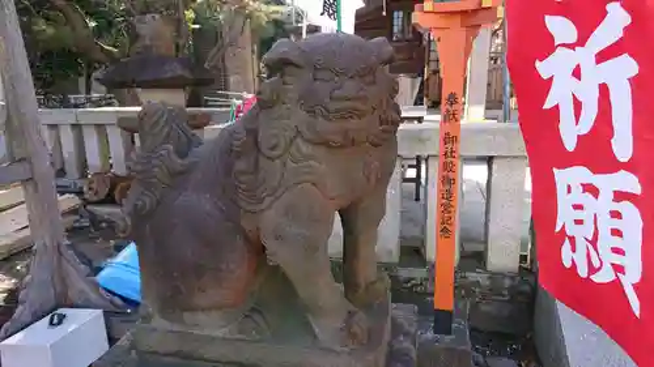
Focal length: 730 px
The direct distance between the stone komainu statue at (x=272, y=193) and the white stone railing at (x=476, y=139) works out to 1.35 metres.
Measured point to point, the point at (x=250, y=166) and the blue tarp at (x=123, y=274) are 1.78 metres apart.
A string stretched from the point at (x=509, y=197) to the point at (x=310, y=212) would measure 1.40 metres.
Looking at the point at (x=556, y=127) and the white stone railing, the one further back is the white stone railing.
